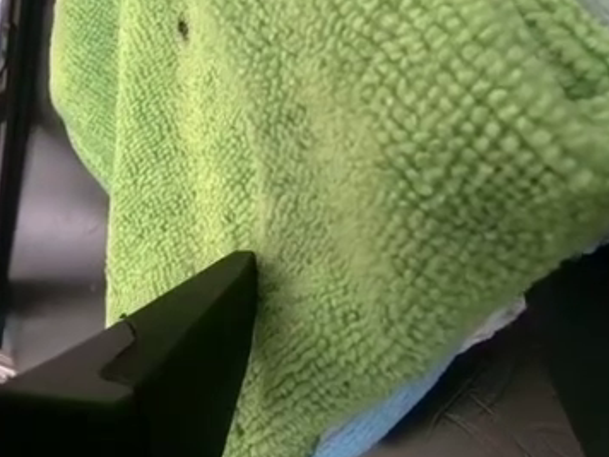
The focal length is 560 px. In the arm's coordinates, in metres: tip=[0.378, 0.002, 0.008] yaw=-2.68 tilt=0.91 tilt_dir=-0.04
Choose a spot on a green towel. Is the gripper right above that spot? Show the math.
Green towel: pixel (354, 105)
Where the gripper would land: (390, 272)
Error right in the picture ≈ 0.014 m (as if seen from straight overhead; perspective puts the point's pixel left of the landing spot)
Error up in the picture ≈ 0.029 m
Picture right, in the arm's axes = (cos(yaw), sin(yaw)) = (cos(-2.68), sin(-2.68)) = (-0.895, -0.445)
Picture up, in the arm's axes = (-sin(yaw), cos(yaw)) = (0.445, -0.895)
Move = error right · picture right + error up · picture up = 0.014 · (-0.895, -0.445) + 0.029 · (0.445, -0.895) = (0.000, -0.032) m
Target = tip + move = (0.378, 0.002) + (0.000, -0.032) = (0.378, -0.030) m
Distance to move = √(0.000² + (-0.032)²) = 0.032 m
Lined up (within 0.02 m)? 0.032 ≥ 0.02, so no
